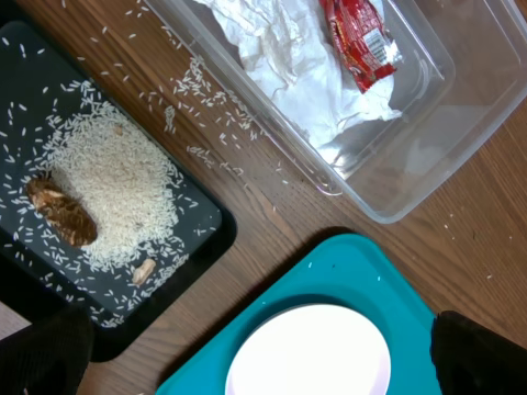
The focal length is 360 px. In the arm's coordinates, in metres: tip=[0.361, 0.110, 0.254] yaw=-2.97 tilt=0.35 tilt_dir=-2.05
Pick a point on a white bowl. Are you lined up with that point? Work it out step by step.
White bowl: pixel (314, 352)
Where the gripper would land: (206, 188)
Offset right in the image ≈ 0.113 m
Offset up in the image ≈ -0.186 m
Image right, in the arm's axes = (cos(yaw), sin(yaw)) = (cos(-2.97), sin(-2.97)) = (-0.985, -0.171)
Image up, in the arm's axes = (-sin(yaw), cos(yaw)) = (0.171, -0.985)
Move = offset right · image right + offset up · image up = 0.113 · (-0.985, -0.171) + (-0.186) · (0.171, -0.985) = (-0.143, 0.164) m
Goal = tip + move = (0.361, 0.110) + (-0.143, 0.164) = (0.218, 0.274) m
Distance to move = √((-0.143)² + 0.164²) = 0.218 m
Lined up (within 0.02 m)? 0.218 ≥ 0.02, so no
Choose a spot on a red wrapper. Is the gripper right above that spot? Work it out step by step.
Red wrapper: pixel (366, 45)
Where the gripper would land: (206, 188)
Offset right in the image ≈ 0.140 m
Offset up in the image ≈ 0.129 m
Image right, in the arm's axes = (cos(yaw), sin(yaw)) = (cos(-2.97), sin(-2.97)) = (-0.985, -0.171)
Image up, in the arm's axes = (-sin(yaw), cos(yaw)) = (0.171, -0.985)
Move = offset right · image right + offset up · image up = 0.140 · (-0.985, -0.171) + 0.129 · (0.171, -0.985) = (-0.116, -0.151) m
Goal = tip + move = (0.361, 0.110) + (-0.116, -0.151) = (0.245, -0.041) m
Distance to move = √((-0.116)² + (-0.151)²) = 0.190 m
Lined up (within 0.02 m)? 0.190 ≥ 0.02, so no
